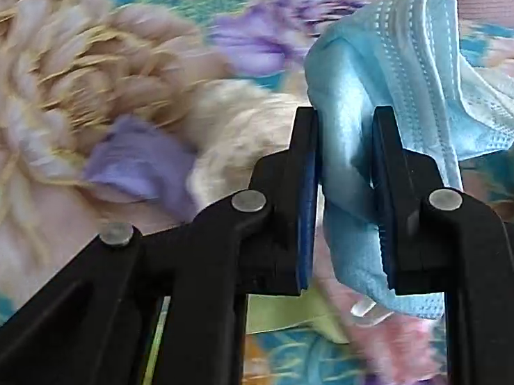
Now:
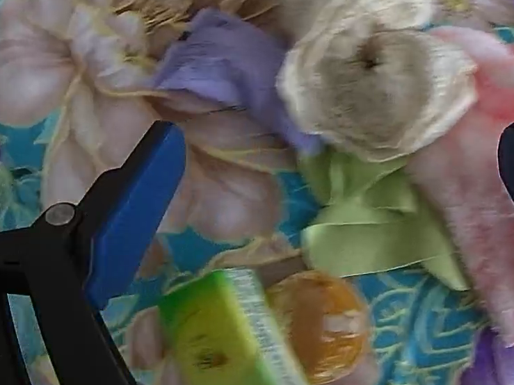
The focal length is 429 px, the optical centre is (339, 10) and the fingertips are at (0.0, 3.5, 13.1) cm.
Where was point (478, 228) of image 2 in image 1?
[350, 294]
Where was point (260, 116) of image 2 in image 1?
[173, 207]
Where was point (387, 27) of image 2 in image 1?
[274, 143]
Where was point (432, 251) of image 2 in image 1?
[315, 313]
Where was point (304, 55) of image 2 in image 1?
[210, 163]
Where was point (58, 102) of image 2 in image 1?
out of view
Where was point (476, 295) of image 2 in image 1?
[355, 346]
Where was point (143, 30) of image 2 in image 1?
[70, 127]
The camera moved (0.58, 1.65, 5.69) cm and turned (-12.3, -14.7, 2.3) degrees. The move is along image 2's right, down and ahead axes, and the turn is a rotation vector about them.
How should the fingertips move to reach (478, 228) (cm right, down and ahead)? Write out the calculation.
Same point in image 1: (350, 294)
Lens distortion: too large to triangulate
Estimated depth ≈ 15.5 cm
Right of the camera ≈ 5.8 cm
Down from the camera ≈ 9.1 cm
Offset = (right, down, depth) - fingertips = (5.8, 9.1, 15.5) - (0.0, 3.5, 13.1) = (5.8, 5.6, 2.4) cm
If I closed now, would that point be between the fingertips? no
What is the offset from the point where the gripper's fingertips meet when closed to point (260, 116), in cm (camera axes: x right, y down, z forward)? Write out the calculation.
Same point in image 1: (173, 207)
Lens distortion: too large to triangulate
Estimated depth ≈ 19.5 cm
Right of the camera ≈ -3.7 cm
Down from the camera ≈ 5.0 cm
Offset = (right, down, depth) - fingertips = (-3.7, 5.0, 19.5) - (0.0, 3.5, 13.1) = (-3.7, 1.5, 6.4) cm
If I closed now, would that point be between the fingertips? no
